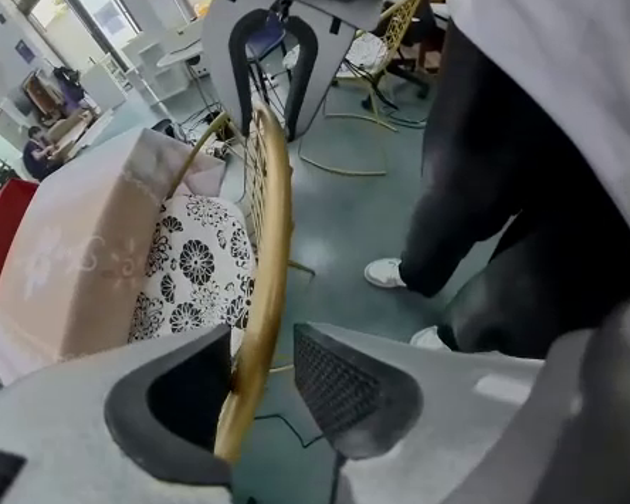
(1) farther from camera: the spot at x=258, y=420 or the spot at x=145, y=50?
Solution: spot at x=145, y=50
(2) Quick one: the spot at x=213, y=161 or the spot at x=314, y=135, which is farther out from the camera?
Solution: spot at x=314, y=135
(3) Tell me which of the spot at x=75, y=293 and the spot at x=173, y=158 is more distant from the lens.
Solution: spot at x=173, y=158
(4) Tell me how far into the scene the spot at x=161, y=252 sits, measured from the camera. I need it in centimeters. Just the number.
Solution: 41.3
(5) So how far is the spot at x=173, y=158 from the spot at x=258, y=420, in centimeters? Just the number.
Solution: 91.9
